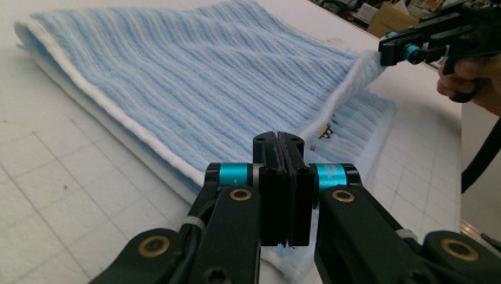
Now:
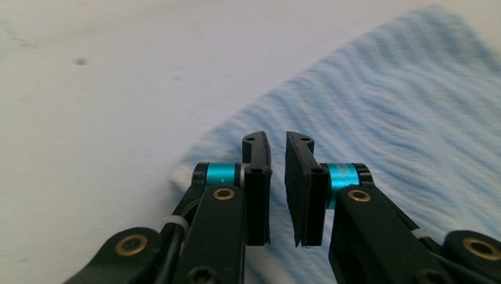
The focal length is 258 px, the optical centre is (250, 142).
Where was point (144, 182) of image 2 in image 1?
[13, 57]
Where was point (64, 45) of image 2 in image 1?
out of view
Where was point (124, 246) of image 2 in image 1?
on the gripper
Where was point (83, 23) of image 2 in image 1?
out of view
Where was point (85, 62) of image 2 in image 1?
out of view
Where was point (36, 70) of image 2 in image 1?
out of view
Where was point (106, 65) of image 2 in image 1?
out of view
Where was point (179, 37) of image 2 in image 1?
out of view
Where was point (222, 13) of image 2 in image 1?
out of view
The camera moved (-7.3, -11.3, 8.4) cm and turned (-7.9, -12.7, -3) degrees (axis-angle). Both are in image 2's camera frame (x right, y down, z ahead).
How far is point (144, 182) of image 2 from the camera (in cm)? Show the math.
Match in image 1: (13, 57)
Lens distortion: small
With the camera's turn undone = (13, 57) rotated by (7.9, 12.7, 3) degrees = (98, 22)
Shift in y = 22 - 182 = -160 px
Pixels from centre = 22 - 142 = -120 px
Depth = (focal length * move down - pixels from centre * move ahead) / shift = (258 * (-11.3) - (-120) * 8.4) / (-160) = (-2915.4 - (-1008)) / (-160) = -1907.4 / (-160) = 11.9 cm
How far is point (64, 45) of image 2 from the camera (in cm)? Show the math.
Match in image 1: out of view, so can't triangulate
Depth by eye: about 16.2 cm
